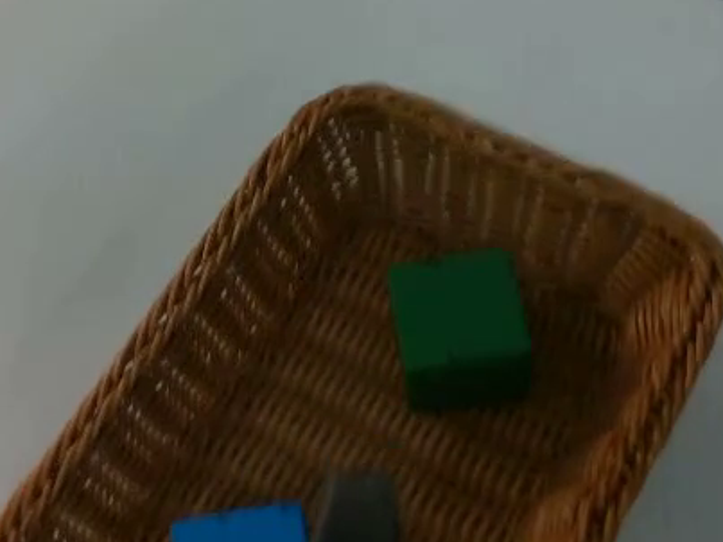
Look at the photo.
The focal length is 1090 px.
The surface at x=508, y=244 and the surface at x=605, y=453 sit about 11.7 cm from each other.
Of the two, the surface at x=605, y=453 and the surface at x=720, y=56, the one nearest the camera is the surface at x=605, y=453.
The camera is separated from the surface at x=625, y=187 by 45.4 cm.
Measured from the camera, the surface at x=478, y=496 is 45.1 cm away.
